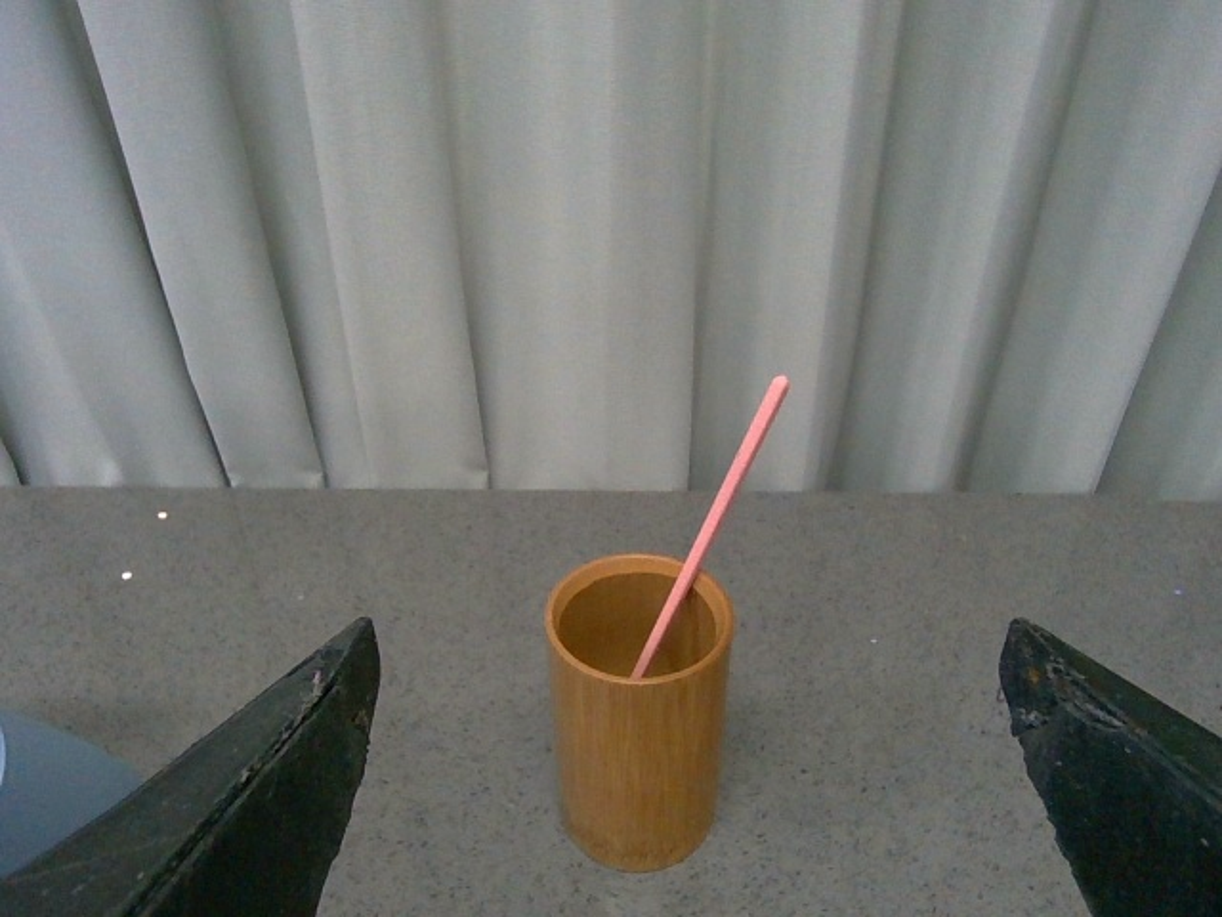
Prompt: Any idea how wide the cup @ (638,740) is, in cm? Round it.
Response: 7 centimetres

